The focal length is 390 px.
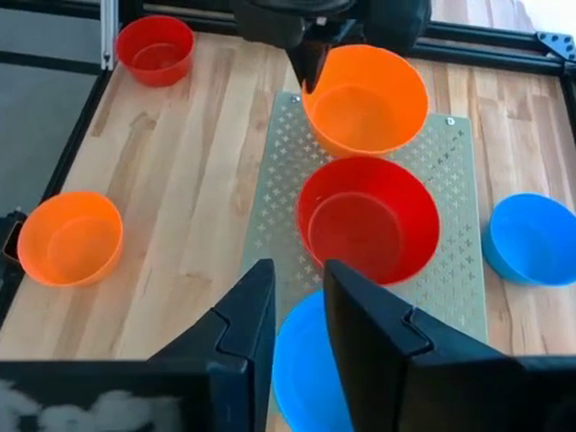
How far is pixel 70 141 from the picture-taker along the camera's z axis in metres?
0.553

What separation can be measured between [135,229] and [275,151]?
22.4cm

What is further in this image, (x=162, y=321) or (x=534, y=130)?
(x=534, y=130)

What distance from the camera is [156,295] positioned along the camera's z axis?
46.4 centimetres

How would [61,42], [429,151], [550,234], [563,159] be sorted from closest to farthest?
[429,151] < [550,234] < [563,159] < [61,42]

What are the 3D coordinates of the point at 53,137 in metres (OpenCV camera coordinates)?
(-0.924, -0.309, 1.488)

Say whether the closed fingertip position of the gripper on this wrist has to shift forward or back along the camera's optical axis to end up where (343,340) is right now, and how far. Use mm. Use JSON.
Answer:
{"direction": "back", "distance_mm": 21}

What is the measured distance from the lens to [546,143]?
0.603 m

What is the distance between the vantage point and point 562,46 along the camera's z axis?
0.666 meters

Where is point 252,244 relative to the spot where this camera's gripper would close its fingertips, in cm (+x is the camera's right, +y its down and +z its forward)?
(-3.8, 0.8, 24.9)

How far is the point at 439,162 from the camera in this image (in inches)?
16.15

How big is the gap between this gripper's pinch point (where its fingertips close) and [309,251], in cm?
21.6

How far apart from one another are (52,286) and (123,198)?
144 millimetres

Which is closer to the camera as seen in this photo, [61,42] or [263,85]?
[263,85]

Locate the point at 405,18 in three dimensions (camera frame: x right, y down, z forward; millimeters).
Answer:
(83, -141, 281)

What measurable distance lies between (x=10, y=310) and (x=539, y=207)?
0.665 m

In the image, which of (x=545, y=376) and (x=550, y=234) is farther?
(x=550, y=234)

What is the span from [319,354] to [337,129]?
0.227 m

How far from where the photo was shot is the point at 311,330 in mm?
284

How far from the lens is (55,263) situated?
0.467 metres

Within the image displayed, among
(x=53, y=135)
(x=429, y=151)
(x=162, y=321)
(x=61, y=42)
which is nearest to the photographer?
(x=429, y=151)

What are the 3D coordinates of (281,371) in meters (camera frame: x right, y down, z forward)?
(-0.005, 0.105, 0.264)

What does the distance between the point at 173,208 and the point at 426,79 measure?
452 mm

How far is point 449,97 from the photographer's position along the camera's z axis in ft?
2.069

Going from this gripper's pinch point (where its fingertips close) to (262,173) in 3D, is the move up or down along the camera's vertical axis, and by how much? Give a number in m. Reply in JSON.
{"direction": "up", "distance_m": 0.061}

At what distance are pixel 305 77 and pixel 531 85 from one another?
0.486m

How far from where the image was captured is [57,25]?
1759mm
